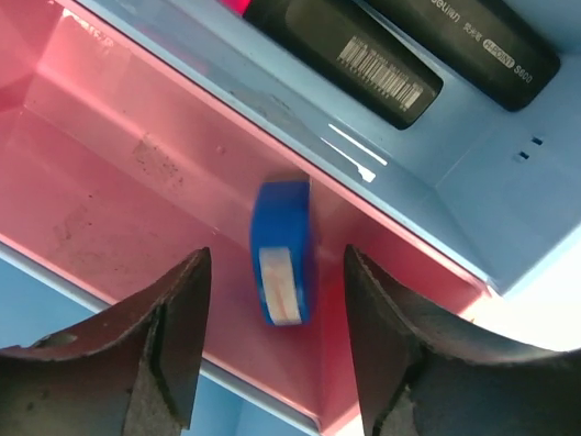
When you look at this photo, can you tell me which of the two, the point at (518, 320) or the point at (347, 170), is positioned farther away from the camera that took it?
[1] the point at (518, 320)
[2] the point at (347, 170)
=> 1
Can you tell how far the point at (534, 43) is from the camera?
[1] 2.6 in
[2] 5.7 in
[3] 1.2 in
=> 2
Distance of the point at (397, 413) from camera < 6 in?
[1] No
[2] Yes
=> 2
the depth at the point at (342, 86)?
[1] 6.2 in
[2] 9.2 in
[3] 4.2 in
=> 1
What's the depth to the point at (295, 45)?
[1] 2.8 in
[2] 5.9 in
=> 2
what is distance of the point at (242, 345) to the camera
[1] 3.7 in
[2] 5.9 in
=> 2
